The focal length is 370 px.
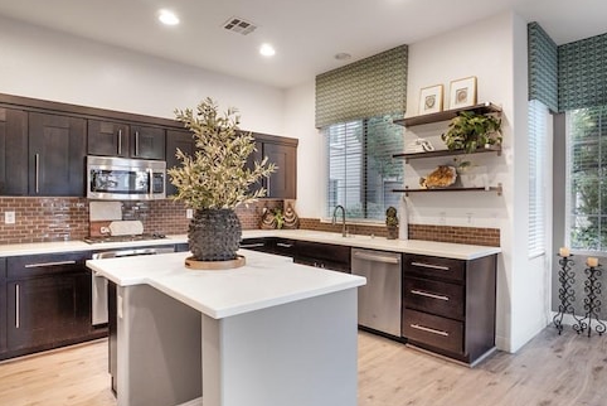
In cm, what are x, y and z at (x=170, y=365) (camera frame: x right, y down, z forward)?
(-76, 94, 224)

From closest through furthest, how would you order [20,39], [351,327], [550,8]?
[351,327] < [550,8] < [20,39]

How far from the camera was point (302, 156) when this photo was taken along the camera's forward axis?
5412 mm

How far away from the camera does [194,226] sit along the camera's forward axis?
224cm

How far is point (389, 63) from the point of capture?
13.3ft

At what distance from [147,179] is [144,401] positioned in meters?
2.49

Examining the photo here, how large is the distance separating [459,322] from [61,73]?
4.39 metres

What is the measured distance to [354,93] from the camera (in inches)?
177

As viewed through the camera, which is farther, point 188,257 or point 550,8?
point 550,8

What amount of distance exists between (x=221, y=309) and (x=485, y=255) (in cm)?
242

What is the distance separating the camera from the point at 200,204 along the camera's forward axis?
2190mm

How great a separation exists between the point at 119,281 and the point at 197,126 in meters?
0.92

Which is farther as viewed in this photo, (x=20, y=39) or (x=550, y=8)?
(x=20, y=39)

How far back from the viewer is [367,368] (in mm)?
2923

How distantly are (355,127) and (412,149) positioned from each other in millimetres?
1067

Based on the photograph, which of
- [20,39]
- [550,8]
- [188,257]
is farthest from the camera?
[20,39]

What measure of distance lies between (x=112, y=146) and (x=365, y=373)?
3.25 meters

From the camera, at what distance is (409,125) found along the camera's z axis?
12.6ft

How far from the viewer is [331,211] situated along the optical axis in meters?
5.09

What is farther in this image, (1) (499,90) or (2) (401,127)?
(2) (401,127)

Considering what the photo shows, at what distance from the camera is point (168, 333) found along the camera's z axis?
2.20 metres

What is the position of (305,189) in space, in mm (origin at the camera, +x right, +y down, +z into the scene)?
(45, -189, 5388)

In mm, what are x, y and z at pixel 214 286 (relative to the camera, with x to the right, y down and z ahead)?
(-409, 393, 1789)
